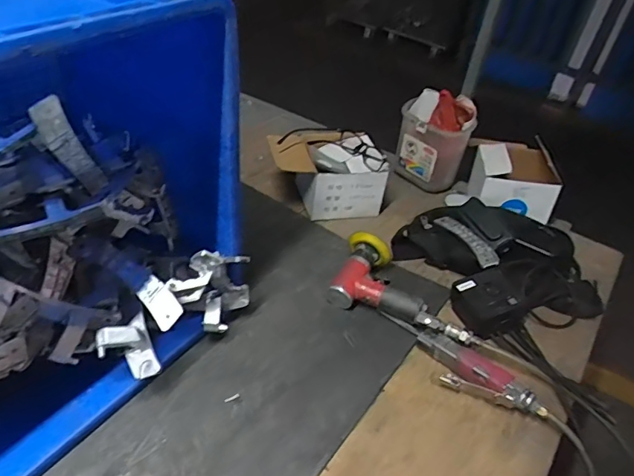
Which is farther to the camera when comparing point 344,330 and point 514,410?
point 344,330

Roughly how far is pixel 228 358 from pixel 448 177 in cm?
59.3

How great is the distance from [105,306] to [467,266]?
1.690 ft

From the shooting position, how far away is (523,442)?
1.850 ft

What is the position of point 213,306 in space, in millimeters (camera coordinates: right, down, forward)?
(-134, 89, 625)

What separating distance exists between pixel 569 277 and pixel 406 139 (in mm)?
404

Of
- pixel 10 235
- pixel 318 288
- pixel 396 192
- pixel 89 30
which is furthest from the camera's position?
pixel 396 192

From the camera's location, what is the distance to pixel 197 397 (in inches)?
22.97

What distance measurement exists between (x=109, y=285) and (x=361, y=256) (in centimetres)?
35.4

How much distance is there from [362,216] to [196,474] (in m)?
0.528

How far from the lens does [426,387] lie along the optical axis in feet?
2.008

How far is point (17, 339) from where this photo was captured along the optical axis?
503 mm

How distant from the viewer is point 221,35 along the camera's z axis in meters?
0.458

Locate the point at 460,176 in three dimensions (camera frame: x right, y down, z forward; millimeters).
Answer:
(304, -130, 1026)

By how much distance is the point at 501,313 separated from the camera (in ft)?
2.132

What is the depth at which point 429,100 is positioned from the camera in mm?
979

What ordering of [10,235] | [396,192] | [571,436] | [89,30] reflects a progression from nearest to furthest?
[89,30] < [10,235] < [571,436] < [396,192]

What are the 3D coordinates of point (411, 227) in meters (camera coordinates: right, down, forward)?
(0.159, -0.018, 0.819)

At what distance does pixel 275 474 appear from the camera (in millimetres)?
504

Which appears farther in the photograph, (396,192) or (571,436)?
(396,192)

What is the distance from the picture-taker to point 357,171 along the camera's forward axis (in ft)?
2.884

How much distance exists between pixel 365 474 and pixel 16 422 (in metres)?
0.393
